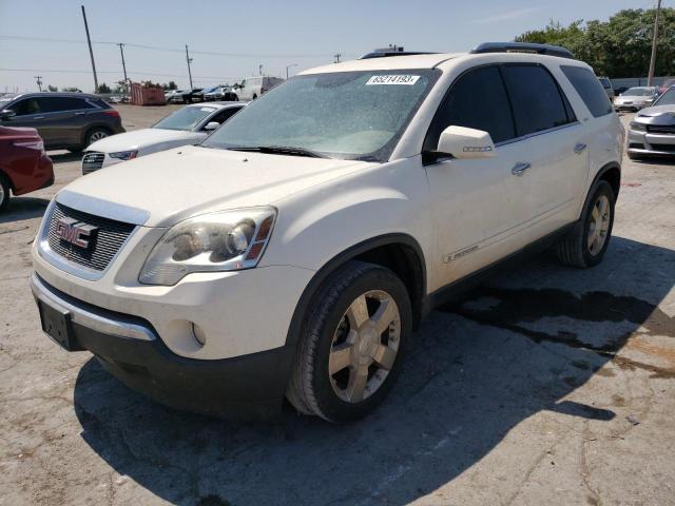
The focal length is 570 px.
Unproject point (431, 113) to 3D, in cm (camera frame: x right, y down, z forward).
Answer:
(52, -78, 317)

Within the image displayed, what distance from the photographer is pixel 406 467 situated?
255 cm

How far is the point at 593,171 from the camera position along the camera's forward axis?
15.5 ft

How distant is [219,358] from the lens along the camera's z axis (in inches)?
90.7

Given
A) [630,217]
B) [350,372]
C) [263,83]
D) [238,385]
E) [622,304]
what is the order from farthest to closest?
[263,83]
[630,217]
[622,304]
[350,372]
[238,385]

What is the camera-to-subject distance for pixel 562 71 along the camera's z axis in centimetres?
463

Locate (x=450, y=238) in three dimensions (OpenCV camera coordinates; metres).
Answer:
(0.64, -0.08, 3.23)

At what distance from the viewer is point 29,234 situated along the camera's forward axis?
7016 mm

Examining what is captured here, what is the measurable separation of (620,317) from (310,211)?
2785 millimetres

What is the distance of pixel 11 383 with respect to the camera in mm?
3383

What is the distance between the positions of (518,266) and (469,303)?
54 centimetres

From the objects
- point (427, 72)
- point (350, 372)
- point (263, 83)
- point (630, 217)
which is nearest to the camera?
point (350, 372)

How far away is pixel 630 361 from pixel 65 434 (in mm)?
3219

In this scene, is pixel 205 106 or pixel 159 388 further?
pixel 205 106

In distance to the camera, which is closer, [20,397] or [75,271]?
[75,271]

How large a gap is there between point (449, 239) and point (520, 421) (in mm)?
1027

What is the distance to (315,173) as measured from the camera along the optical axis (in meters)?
2.77

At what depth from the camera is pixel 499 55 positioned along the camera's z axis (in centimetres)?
391

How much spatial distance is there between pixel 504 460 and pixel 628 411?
0.83 metres

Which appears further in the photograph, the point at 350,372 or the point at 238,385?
the point at 350,372

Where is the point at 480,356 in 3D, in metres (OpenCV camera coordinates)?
(0.89, 0.65, 3.58)

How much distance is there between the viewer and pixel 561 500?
233cm

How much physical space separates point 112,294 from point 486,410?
6.33 ft
